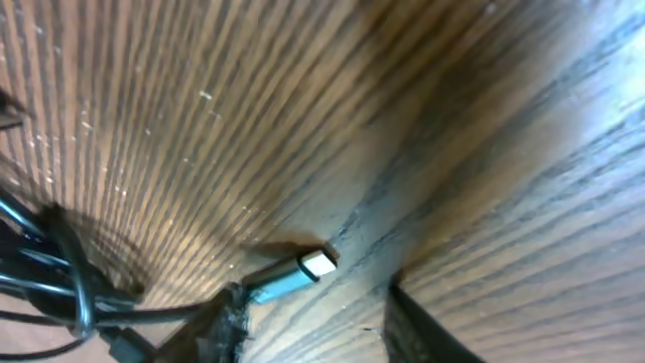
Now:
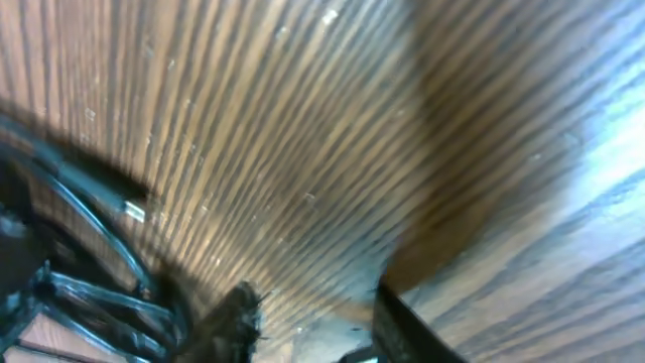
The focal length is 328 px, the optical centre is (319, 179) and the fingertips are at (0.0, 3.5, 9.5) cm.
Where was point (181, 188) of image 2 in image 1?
[51, 95]
